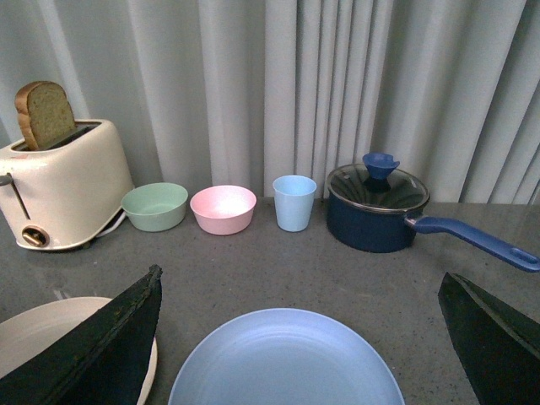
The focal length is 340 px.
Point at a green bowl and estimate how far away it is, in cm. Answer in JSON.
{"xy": [165, 197], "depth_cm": 66.1}
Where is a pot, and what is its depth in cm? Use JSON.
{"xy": [377, 202], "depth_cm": 51.8}
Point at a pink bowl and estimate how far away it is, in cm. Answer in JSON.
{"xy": [222, 208], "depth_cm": 64.3}
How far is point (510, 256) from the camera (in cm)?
39.8
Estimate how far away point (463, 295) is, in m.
0.09
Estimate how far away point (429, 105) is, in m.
0.60
